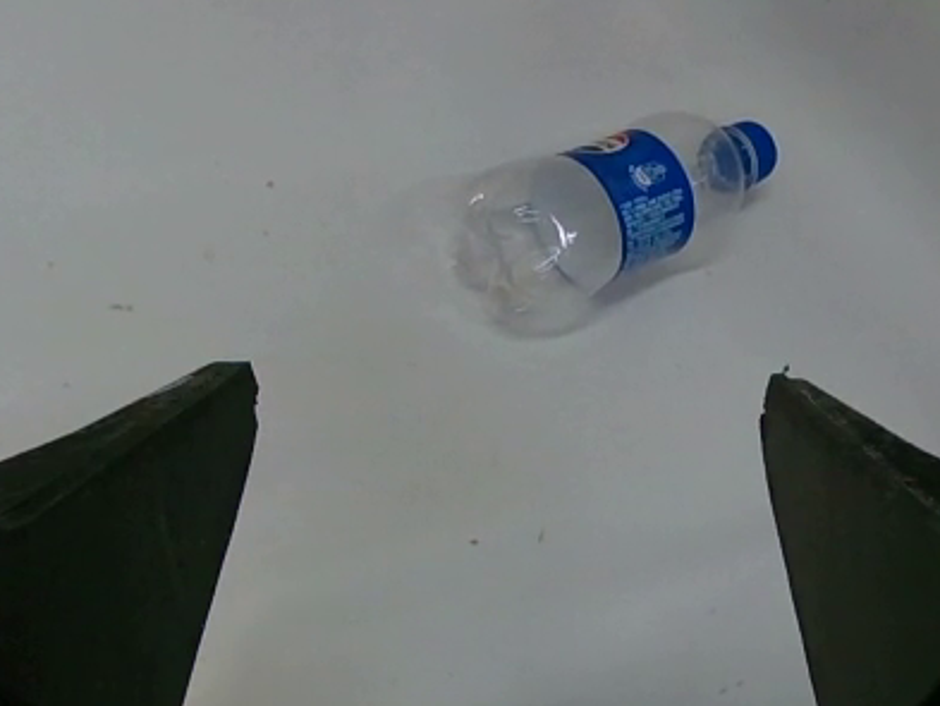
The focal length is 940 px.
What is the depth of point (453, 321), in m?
0.383
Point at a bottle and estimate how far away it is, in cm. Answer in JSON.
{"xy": [558, 226], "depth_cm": 36.1}
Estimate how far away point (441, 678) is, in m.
0.321
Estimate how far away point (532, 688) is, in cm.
32.9
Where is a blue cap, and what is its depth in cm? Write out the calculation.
Location: (757, 142)
Edges: (743, 121), (767, 176)
Size in the image = sqrt((767 - 743)**2 + (176 - 121)**2) = 60 px
Real size ~ 2.8 cm
Distance = focal length * real size / size in the image = 940 * 2.8 / 60 = 43.9 cm
